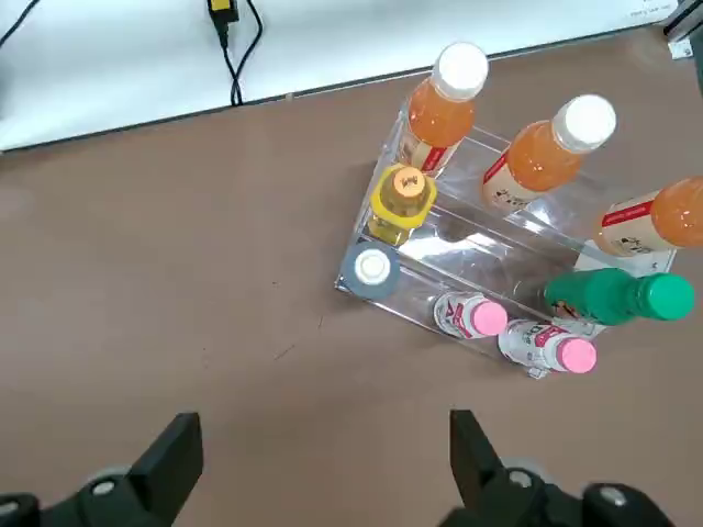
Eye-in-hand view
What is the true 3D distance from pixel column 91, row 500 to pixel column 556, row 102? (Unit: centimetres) ~79.8 centimetres
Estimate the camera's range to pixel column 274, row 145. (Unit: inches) ~27.9 inches
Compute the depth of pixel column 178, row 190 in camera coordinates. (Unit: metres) ~0.705 metres
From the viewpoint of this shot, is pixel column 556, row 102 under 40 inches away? Yes
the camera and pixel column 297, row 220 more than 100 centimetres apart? No
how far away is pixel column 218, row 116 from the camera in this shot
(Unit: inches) ~28.2 inches
